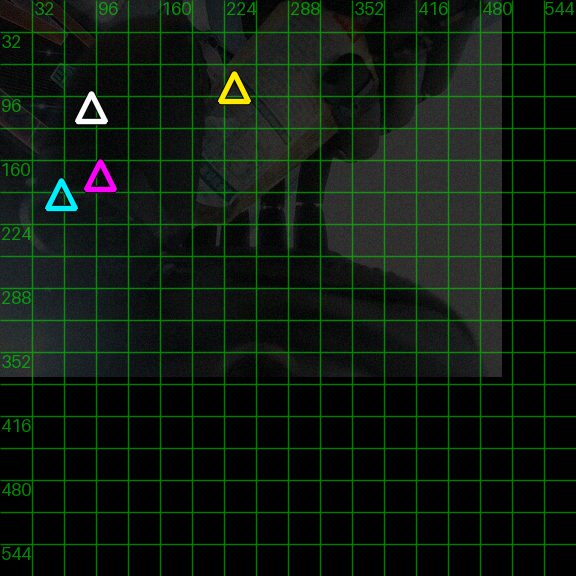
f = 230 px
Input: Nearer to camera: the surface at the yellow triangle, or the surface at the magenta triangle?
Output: the surface at the magenta triangle
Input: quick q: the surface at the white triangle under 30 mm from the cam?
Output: no
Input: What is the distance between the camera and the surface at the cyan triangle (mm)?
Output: around 43 mm
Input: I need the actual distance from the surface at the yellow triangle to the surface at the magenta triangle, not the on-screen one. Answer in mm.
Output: around 58 mm
